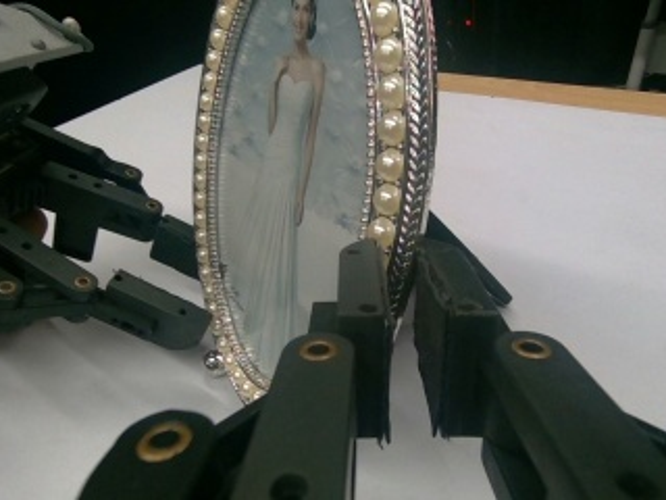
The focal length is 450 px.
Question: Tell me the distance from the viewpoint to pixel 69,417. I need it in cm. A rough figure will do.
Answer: 20 centimetres.

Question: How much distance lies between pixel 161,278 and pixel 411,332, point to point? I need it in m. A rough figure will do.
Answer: 0.15 metres.

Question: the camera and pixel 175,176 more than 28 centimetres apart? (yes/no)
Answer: Yes.

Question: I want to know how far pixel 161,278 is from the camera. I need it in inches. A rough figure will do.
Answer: 11 inches.

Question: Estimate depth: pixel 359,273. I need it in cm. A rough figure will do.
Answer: 9 centimetres.

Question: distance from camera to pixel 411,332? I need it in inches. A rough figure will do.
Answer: 8 inches.

